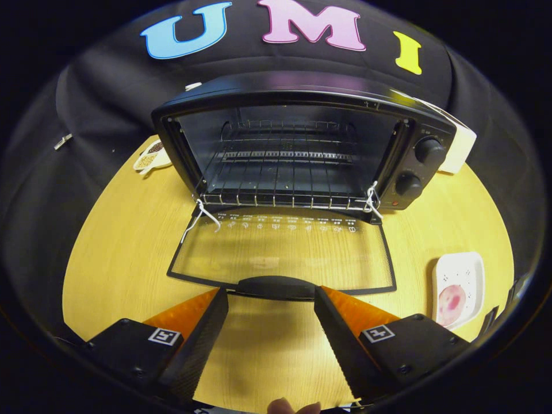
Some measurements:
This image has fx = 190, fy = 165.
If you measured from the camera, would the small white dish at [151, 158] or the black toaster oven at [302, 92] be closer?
the black toaster oven
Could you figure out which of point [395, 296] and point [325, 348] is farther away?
point [395, 296]
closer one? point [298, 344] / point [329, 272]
point [298, 344]
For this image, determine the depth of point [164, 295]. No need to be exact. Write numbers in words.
twenty-one centimetres
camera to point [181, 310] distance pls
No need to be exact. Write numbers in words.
ten centimetres
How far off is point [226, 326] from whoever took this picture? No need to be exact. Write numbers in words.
eighteen centimetres
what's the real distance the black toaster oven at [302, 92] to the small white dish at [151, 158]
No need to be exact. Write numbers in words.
forty-eight centimetres
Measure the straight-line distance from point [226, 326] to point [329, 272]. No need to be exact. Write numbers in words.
sixteen centimetres
